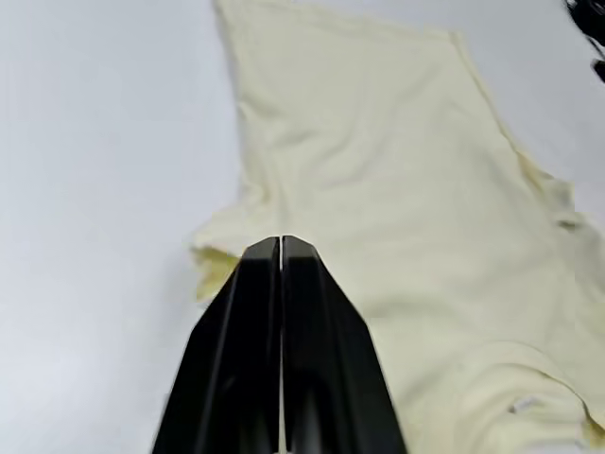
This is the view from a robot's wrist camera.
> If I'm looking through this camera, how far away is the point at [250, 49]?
0.271 meters
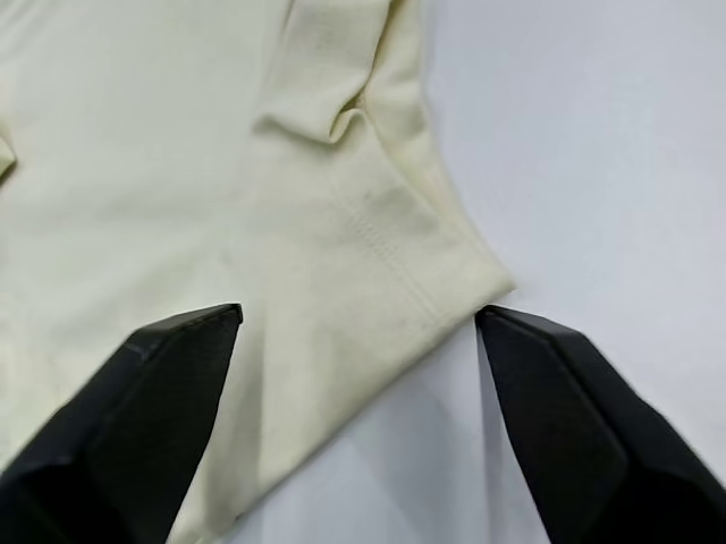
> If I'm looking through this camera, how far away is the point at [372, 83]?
0.112 meters
